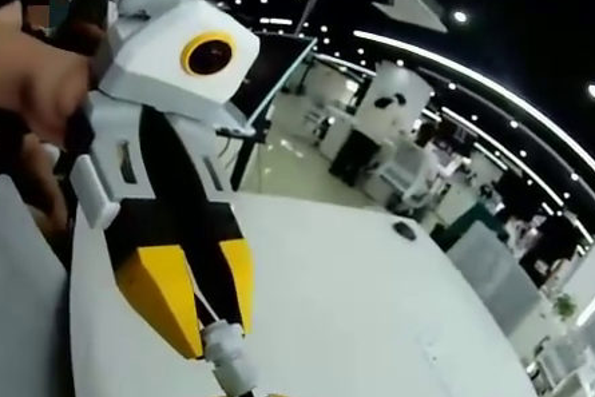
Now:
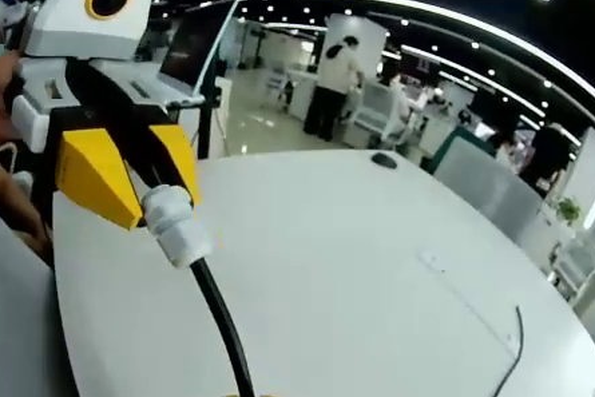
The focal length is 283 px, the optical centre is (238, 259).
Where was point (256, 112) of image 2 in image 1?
[287, 140]
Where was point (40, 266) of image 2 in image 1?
[56, 267]
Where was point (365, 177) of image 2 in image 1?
[385, 246]
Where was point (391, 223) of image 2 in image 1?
[398, 301]
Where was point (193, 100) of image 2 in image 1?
[243, 132]
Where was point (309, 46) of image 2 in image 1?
[354, 86]
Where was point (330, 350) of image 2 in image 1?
out of view
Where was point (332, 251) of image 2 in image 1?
[341, 322]
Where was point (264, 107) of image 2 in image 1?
[296, 137]
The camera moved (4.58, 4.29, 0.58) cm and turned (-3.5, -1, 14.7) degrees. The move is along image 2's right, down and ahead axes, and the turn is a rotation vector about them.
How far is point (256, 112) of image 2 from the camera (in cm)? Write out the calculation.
In image 1: (287, 140)
Lens distortion: too large to triangulate
Depth by eye ≈ 385.4 cm
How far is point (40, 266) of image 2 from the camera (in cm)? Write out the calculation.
In image 1: (56, 267)
Lens distortion: too large to triangulate
Depth by eye ≈ 32.1 cm
